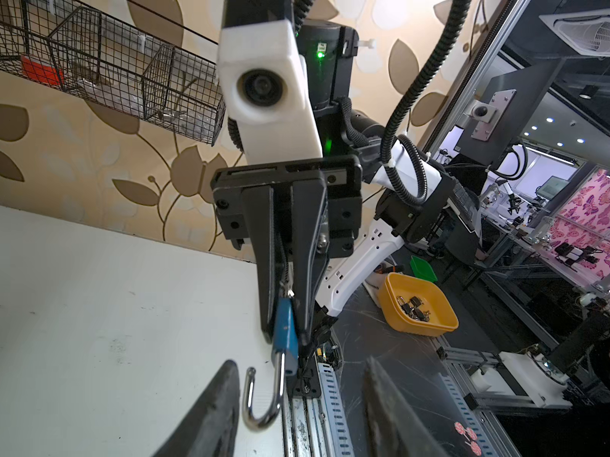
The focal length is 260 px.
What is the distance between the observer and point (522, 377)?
76.6cm

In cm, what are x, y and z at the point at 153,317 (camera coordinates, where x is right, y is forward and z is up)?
(-30.1, 50.4, -16.5)

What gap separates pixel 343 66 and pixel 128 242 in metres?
0.65

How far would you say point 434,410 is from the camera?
0.60m

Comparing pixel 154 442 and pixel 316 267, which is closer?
pixel 316 267

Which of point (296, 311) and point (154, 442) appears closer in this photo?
point (296, 311)

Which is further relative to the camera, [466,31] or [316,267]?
[466,31]

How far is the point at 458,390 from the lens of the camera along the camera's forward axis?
67.7cm

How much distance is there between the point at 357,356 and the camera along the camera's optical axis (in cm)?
63.0

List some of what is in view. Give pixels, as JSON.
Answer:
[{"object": "open shackle", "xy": [261, 395]}]

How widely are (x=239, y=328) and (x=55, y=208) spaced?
57.1cm

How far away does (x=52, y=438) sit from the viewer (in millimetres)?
326

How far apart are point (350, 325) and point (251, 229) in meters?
0.64

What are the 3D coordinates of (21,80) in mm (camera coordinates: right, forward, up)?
(-582, 520, 284)

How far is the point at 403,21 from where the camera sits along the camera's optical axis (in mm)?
562

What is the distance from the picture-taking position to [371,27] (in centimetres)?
55.8

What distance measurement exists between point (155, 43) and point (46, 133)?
332 millimetres

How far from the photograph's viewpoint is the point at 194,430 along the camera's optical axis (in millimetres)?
62
